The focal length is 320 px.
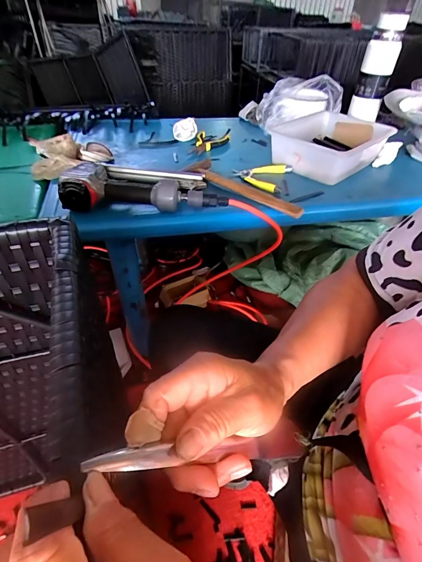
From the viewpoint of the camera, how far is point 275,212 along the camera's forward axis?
1.944 feet

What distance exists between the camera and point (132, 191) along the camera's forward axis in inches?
21.77

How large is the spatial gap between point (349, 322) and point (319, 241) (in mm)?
923

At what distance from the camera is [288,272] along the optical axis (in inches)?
42.09

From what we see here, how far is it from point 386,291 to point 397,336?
80 mm

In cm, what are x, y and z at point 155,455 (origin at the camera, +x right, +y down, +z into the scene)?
(-3.1, 9.7, 17.6)

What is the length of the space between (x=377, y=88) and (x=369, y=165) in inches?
11.30

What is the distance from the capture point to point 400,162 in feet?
2.609

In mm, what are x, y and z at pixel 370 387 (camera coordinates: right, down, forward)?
(118, 79, 236)

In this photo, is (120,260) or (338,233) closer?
(120,260)

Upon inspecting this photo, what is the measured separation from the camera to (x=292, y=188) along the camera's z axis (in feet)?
2.176

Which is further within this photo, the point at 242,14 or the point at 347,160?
the point at 242,14

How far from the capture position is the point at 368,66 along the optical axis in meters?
0.845

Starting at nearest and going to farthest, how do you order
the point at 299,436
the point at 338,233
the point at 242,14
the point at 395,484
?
the point at 395,484, the point at 299,436, the point at 338,233, the point at 242,14

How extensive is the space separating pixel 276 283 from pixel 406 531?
0.924 meters

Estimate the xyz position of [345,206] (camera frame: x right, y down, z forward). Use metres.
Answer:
(0.272, -0.152, 0.646)

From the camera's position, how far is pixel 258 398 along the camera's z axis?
0.201 metres

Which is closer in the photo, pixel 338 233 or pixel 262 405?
pixel 262 405

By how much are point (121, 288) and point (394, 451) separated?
2.000ft

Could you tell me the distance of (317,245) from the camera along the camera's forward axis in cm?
116.8

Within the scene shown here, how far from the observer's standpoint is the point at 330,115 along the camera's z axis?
84.1cm

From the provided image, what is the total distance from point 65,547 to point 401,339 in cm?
22.6

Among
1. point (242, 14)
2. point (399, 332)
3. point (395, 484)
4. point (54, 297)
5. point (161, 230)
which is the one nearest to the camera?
point (395, 484)
